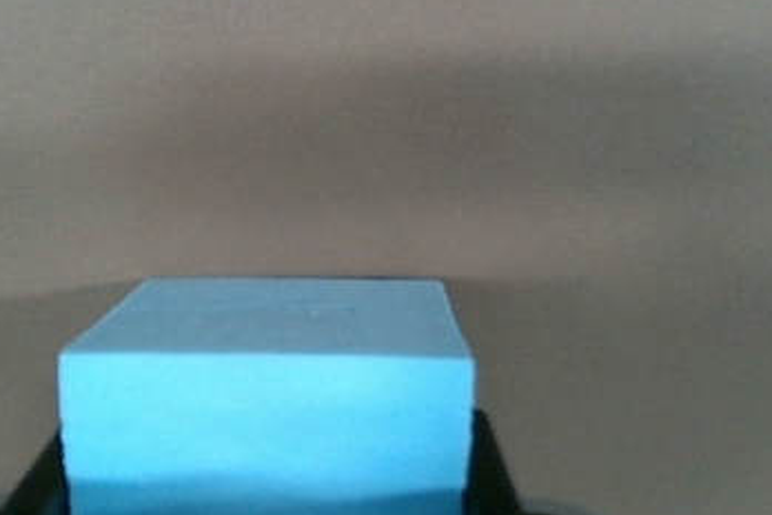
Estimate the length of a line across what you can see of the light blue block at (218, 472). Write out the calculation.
Actual span ~ 6.0 cm
Edge pixels: (67, 472), (464, 472)
Span in pixels = 464 - 67 = 397 px
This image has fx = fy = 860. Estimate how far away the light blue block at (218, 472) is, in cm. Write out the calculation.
Distance = focal length * actual span / span in pixels = 860 * 6.0 / 397 = 13.0 cm
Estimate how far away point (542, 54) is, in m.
0.178
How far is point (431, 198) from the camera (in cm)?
18.2
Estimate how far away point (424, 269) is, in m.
0.184
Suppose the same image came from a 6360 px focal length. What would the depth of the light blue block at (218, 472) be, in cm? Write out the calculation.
Distance = focal length * actual span / span in pixels = 6360 * 6.0 / 397 = 96.1 cm
